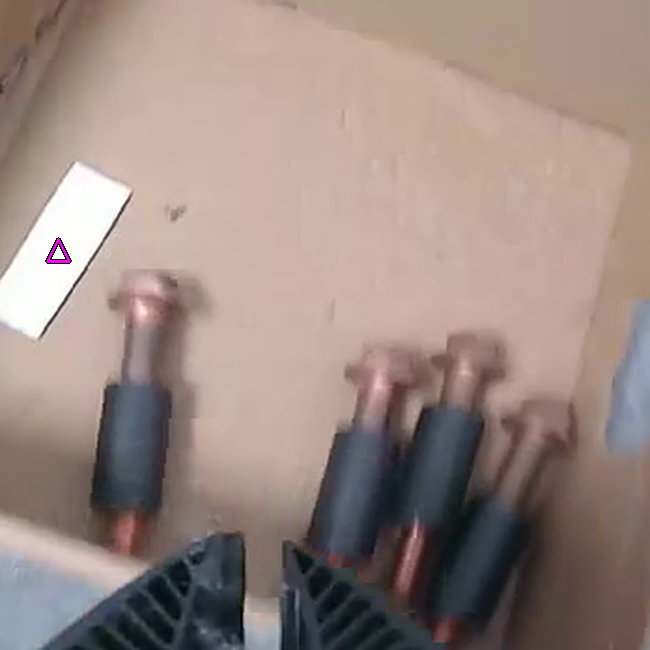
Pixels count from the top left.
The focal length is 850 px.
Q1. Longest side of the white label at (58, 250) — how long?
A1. 5.1 centimetres.

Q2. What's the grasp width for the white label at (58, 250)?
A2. 1.9 centimetres.

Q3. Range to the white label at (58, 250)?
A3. 24.0 centimetres.

